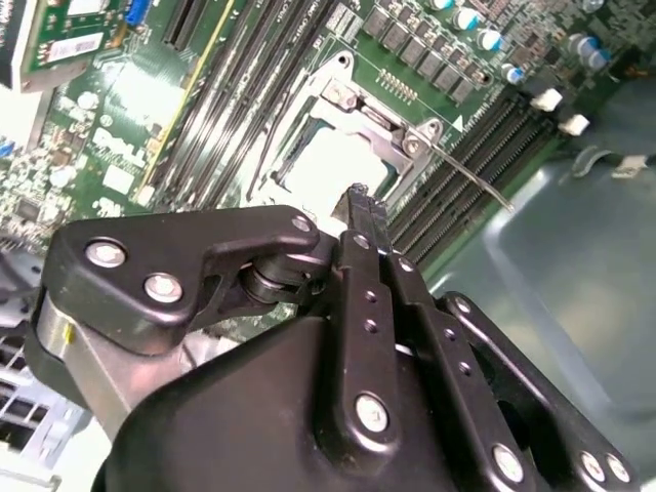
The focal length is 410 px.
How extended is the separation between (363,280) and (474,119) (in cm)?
14.3

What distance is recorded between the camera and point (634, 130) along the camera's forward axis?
17.9cm

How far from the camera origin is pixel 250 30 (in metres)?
0.178

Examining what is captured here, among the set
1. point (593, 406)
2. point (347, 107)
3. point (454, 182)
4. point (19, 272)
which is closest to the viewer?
point (593, 406)

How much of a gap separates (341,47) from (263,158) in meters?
0.065

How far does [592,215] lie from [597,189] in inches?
0.58

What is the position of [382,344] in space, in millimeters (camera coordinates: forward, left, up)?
(79, -11, -20)

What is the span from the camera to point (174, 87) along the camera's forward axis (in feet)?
0.631

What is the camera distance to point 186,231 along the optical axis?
87 millimetres

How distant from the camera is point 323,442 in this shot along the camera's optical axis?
0.201 ft

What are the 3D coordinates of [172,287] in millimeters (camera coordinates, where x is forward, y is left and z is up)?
(71, 27, -8)

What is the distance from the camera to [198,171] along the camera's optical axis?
0.694 ft

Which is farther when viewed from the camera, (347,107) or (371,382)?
(347,107)

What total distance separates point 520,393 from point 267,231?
72 millimetres

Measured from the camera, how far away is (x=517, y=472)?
6.3 centimetres

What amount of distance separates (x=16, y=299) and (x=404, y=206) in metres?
0.271

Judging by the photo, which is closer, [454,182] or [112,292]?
[112,292]

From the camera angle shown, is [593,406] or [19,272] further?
[19,272]

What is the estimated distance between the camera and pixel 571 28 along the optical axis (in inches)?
7.20

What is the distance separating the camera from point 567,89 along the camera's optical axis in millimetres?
196

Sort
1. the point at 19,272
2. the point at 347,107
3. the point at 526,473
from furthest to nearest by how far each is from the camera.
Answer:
the point at 19,272, the point at 347,107, the point at 526,473

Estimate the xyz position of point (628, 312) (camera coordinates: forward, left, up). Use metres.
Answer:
(0.148, -0.111, -0.025)

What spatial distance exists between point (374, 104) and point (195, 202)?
107 mm
